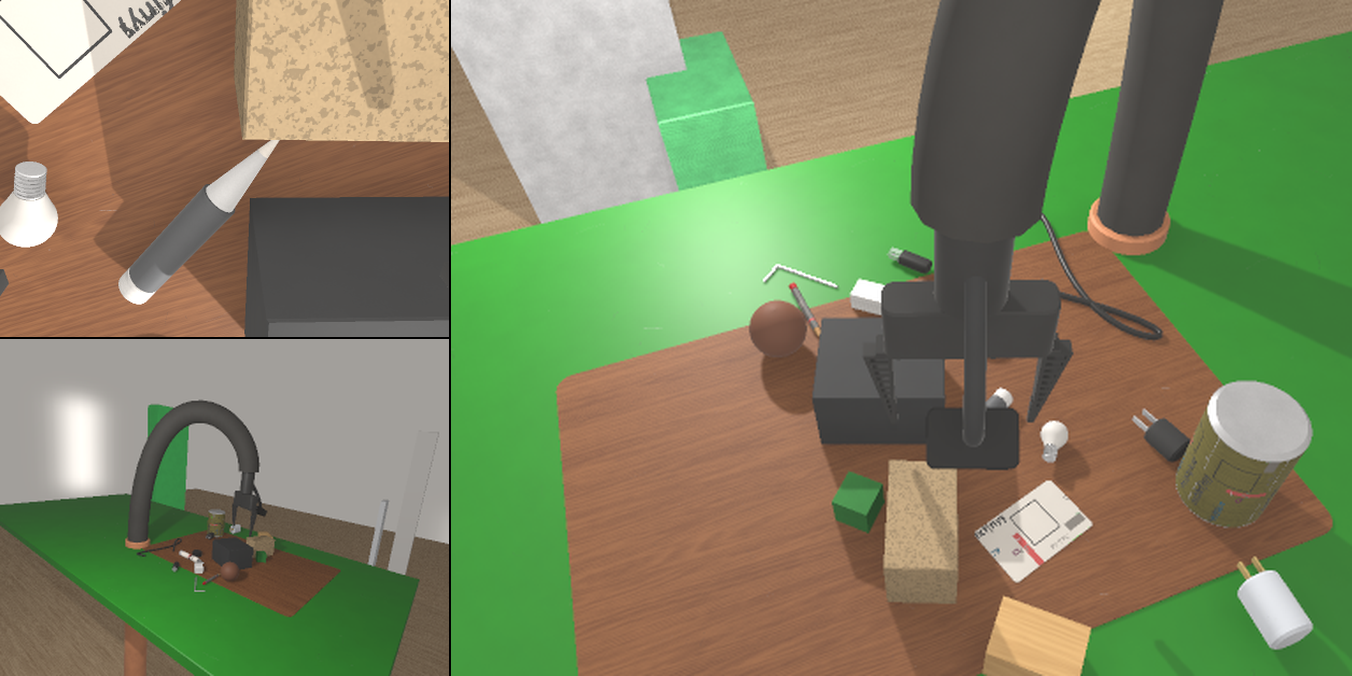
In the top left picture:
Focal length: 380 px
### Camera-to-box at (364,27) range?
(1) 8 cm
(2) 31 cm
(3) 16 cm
1

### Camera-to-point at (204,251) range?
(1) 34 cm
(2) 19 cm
2

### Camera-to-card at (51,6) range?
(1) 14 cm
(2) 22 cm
1

